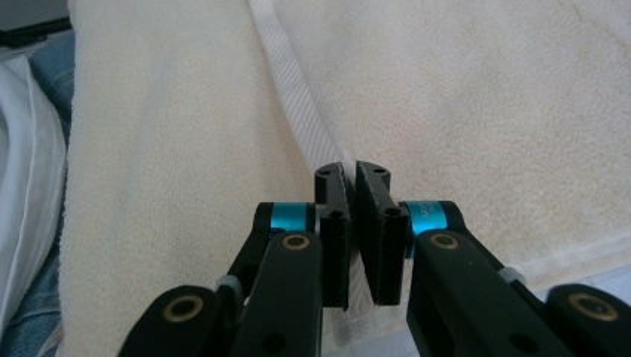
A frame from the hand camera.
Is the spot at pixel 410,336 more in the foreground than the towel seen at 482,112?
Yep
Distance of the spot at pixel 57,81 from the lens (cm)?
30.6 centimetres
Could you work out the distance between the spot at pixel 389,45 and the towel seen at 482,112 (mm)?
64 millimetres
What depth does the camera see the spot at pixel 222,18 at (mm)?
210 millimetres
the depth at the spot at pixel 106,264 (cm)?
12.3 centimetres
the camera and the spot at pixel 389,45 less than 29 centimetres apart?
Yep
